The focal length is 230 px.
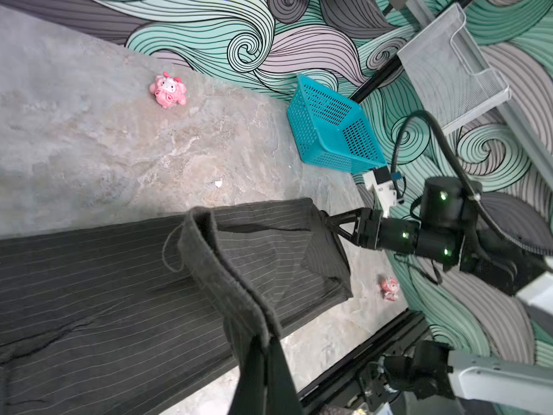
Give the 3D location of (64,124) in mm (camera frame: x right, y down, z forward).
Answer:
(-330, -120, 343)

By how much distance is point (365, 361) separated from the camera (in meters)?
0.528

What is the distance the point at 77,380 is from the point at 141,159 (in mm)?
302

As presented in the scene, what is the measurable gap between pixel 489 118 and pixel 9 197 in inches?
39.71

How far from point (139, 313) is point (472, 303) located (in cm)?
84.7

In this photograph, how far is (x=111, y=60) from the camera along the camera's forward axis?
1.437 feet

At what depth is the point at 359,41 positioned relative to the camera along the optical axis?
721 mm

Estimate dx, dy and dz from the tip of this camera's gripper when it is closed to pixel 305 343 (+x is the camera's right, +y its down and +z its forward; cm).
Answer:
(6.2, 20.0, 36.6)

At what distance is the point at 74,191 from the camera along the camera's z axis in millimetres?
319

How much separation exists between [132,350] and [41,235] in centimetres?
17.8

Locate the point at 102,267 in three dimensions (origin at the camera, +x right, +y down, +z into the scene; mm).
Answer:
(-234, 76, 296)

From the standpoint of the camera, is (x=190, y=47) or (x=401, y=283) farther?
(x=401, y=283)

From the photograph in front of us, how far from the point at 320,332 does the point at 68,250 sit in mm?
459

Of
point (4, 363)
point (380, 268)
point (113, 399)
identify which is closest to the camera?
point (4, 363)

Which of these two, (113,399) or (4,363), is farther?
(113,399)

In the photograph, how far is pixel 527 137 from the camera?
0.596m

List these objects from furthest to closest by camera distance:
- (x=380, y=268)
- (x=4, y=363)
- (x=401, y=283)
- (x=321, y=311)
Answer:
1. (x=401, y=283)
2. (x=380, y=268)
3. (x=321, y=311)
4. (x=4, y=363)

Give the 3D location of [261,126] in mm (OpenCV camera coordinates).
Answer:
(-43, -210, 650)

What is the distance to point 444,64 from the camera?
672mm

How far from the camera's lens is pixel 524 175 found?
61.6 cm

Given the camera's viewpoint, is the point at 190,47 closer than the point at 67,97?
No

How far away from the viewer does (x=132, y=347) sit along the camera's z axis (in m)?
0.287

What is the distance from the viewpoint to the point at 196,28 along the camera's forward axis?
0.535 metres

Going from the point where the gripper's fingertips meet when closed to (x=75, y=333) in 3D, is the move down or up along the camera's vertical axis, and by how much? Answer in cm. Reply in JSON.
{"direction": "down", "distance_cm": 8.4}

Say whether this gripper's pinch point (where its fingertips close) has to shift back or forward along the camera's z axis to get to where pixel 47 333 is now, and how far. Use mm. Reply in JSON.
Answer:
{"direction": "forward", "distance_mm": 145}

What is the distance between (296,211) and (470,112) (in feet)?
1.627

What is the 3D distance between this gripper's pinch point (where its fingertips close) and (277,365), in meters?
0.021
